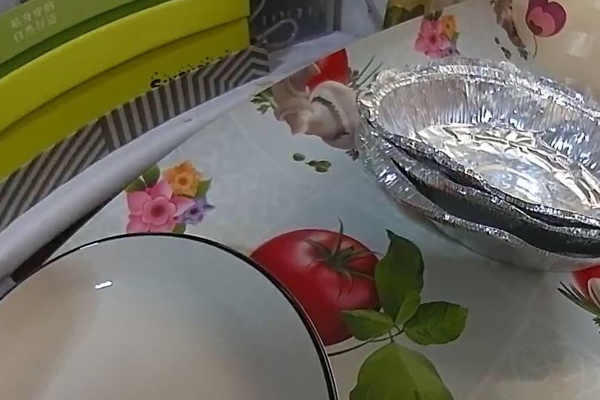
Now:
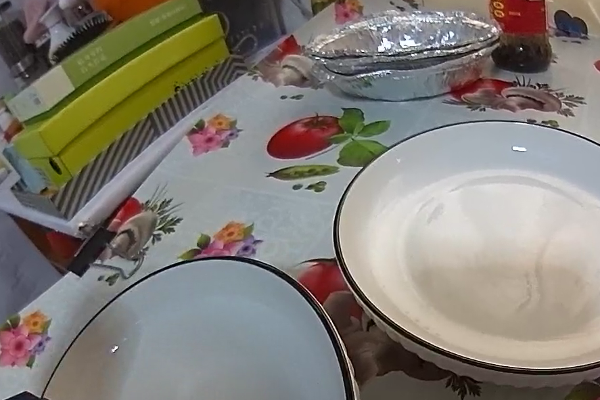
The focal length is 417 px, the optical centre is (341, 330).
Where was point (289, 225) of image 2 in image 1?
out of view
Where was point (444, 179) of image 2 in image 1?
out of view
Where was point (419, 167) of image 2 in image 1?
out of view
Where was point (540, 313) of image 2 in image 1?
out of view
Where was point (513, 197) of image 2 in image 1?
out of view
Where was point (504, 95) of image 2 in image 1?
out of view
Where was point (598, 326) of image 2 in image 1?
out of view
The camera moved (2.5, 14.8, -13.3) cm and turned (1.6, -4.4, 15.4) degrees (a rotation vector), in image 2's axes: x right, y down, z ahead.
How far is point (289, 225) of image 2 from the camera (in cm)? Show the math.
Match in image 1: out of view, so can't triangulate
Depth by eye: about 25.6 cm
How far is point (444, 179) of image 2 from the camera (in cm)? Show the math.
Match in image 1: out of view, so can't triangulate
Depth by eye: about 23.3 cm
